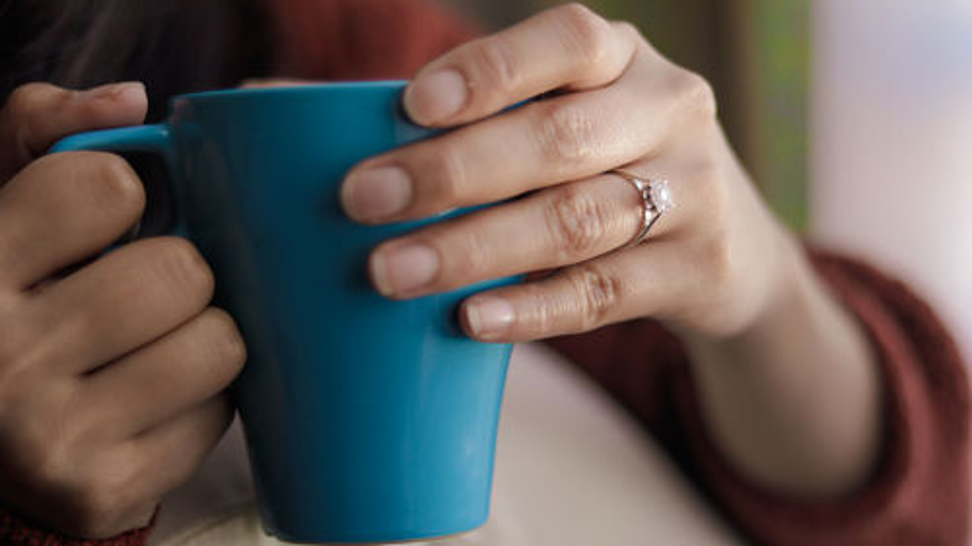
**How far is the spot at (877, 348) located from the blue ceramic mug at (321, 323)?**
291 mm

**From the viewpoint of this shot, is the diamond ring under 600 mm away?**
Yep

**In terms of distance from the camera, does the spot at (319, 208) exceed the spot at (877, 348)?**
Nope

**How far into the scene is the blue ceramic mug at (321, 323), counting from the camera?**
321 mm

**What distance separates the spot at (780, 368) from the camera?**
511 mm

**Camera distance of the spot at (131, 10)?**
389 mm

